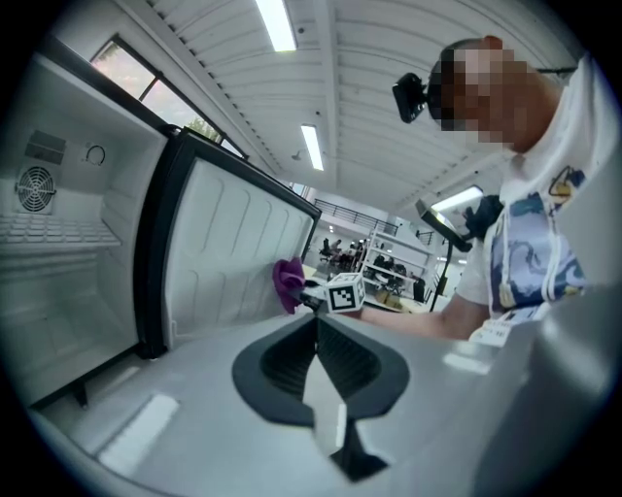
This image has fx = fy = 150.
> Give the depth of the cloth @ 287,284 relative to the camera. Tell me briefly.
From the viewpoint of this photo, the cloth @ 287,284 is 1.1 feet away.
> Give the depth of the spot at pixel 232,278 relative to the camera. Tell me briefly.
From the viewpoint of this photo, the spot at pixel 232,278 is 0.9 feet away.
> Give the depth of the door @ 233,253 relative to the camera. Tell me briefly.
From the viewpoint of this photo, the door @ 233,253 is 0.9 feet away.
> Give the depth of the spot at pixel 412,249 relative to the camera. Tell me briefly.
From the viewpoint of this photo, the spot at pixel 412,249 is 11.3 feet away.
